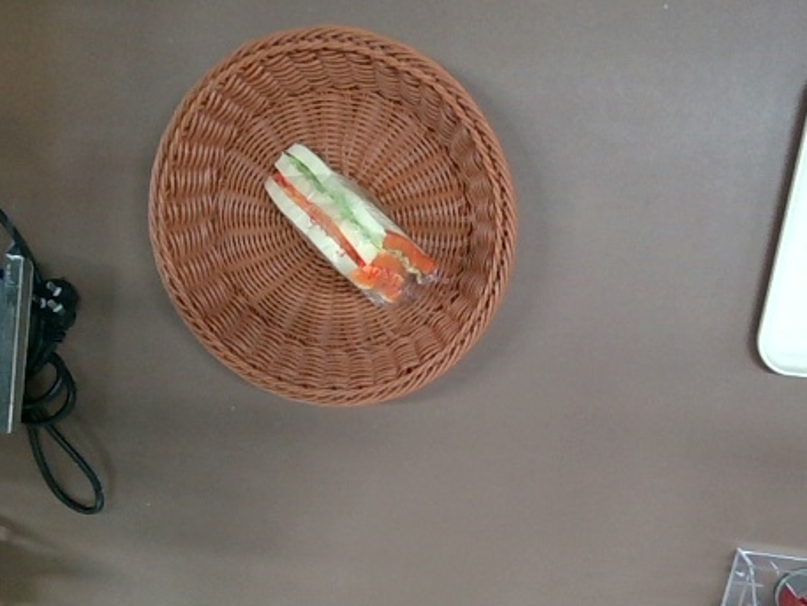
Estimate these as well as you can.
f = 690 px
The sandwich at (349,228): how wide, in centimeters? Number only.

5.1

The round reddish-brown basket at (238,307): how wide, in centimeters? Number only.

29.3

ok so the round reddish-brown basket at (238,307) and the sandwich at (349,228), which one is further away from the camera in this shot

round reddish-brown basket

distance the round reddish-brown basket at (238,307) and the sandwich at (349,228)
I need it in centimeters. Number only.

16.6

